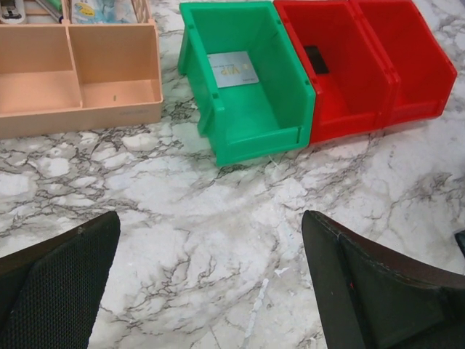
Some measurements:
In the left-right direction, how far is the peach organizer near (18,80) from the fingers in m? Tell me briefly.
About 0.207 m to the left.
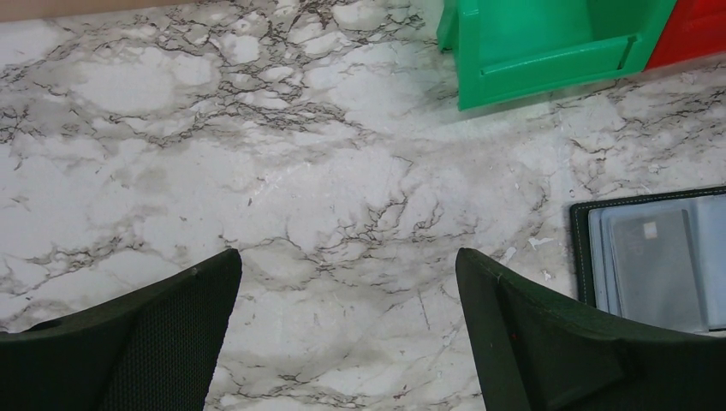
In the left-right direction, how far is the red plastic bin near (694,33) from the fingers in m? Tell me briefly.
About 0.207 m to the right.
